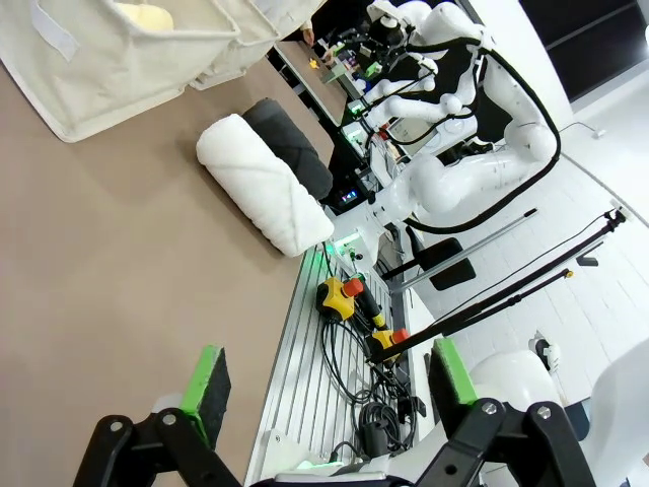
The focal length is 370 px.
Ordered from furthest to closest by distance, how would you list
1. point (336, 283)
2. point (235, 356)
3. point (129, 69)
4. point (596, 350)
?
point (596, 350) > point (336, 283) > point (235, 356) > point (129, 69)

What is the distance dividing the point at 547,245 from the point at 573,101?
7.453ft

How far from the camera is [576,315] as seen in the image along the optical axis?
1886 millimetres

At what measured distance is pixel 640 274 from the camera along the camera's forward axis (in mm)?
1674

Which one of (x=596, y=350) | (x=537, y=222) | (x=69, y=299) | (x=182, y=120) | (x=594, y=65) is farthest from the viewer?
(x=594, y=65)

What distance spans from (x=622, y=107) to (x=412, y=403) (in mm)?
3975

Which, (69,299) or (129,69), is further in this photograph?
(129,69)

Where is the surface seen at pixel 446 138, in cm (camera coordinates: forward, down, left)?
(382.6, -123.4, -136.6)

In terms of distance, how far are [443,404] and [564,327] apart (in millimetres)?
2331

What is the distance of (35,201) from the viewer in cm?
23.4

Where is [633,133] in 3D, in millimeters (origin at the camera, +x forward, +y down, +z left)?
(2404, -1071, -2860)

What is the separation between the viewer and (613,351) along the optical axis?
153.1cm

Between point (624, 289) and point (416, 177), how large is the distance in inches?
71.84

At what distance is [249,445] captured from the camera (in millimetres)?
303

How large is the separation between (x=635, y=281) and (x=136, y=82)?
8.357 ft

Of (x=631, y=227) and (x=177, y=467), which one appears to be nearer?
(x=177, y=467)

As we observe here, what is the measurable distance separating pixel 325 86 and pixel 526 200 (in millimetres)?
2059

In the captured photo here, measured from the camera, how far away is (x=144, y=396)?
24.5 centimetres

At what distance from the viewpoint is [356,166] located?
2050 mm

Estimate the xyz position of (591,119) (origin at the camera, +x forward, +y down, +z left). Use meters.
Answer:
(3.071, -1.414, -2.911)

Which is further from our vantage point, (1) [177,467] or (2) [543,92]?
(2) [543,92]

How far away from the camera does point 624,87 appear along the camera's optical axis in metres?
2.912

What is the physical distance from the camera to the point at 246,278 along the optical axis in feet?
1.411
